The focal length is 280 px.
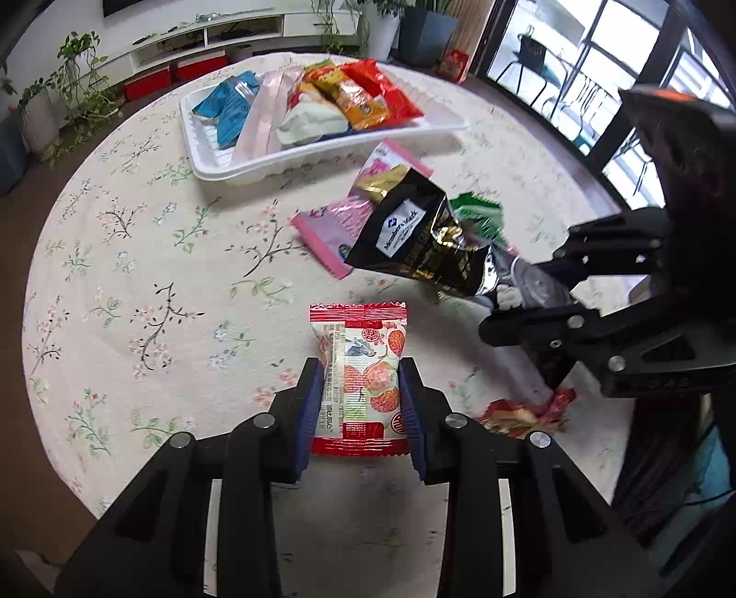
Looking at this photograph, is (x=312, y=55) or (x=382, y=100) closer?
(x=382, y=100)

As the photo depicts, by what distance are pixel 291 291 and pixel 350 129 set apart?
17.3 centimetres

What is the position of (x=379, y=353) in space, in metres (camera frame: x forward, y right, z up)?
(0.116, 0.008, -0.024)

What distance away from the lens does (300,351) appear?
163 millimetres

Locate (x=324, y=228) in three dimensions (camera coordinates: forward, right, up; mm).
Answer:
(188, -24, 45)

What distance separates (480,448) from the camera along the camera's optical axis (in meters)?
0.06

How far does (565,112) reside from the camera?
1.89 meters

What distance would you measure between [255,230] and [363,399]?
0.15m

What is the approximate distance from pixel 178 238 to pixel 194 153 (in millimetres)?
71

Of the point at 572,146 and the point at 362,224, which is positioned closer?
the point at 362,224

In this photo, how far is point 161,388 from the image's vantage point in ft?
0.45

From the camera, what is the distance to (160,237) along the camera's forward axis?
0.589ft

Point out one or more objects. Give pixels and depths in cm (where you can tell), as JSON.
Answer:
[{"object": "small red wrapper", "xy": [524, 415]}, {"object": "white tray", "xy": [323, 151], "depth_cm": 21.7}, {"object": "red-and-white fruit-print snack packet", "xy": [359, 369], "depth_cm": 11.3}]

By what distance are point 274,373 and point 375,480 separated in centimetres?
8.5

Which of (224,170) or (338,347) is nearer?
(338,347)

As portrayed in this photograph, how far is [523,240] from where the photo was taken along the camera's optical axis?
240mm

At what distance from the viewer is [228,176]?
177mm

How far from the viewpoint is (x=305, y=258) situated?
193 mm
